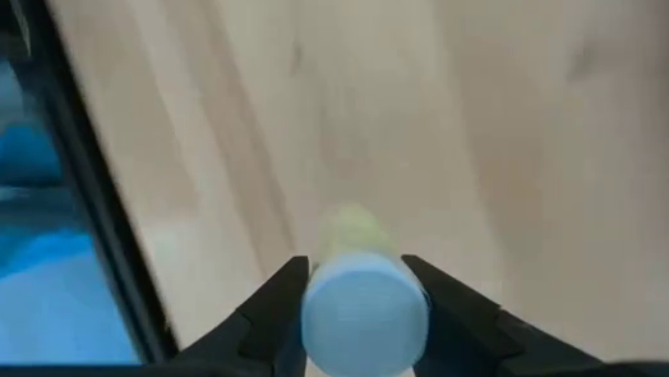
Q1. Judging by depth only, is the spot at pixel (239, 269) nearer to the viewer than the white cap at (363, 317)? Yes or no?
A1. no

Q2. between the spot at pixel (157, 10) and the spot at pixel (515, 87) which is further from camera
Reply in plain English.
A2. Checking the spot at pixel (157, 10) against the spot at pixel (515, 87), the farther from the camera turns out to be the spot at pixel (157, 10).

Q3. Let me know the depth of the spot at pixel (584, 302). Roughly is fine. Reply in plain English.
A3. The distance from the camera to the spot at pixel (584, 302) is 19 cm.

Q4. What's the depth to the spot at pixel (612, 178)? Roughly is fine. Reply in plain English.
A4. The range from the camera to the spot at pixel (612, 178) is 18 cm.

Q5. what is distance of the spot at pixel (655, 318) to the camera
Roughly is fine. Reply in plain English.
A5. The distance from the camera to the spot at pixel (655, 318) is 18 cm.

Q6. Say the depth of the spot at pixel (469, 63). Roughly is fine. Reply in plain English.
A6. The spot at pixel (469, 63) appears at a camera distance of 18 cm.

